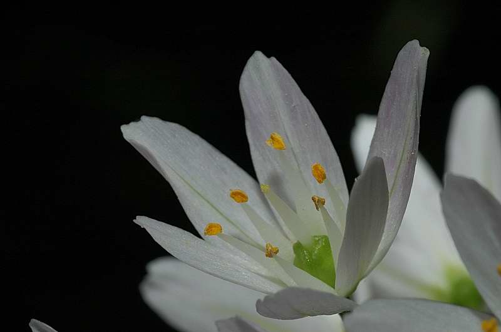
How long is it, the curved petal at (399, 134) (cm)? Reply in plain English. Estimated 1 cm.
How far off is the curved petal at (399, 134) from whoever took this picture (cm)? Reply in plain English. Its depth is about 6 cm.
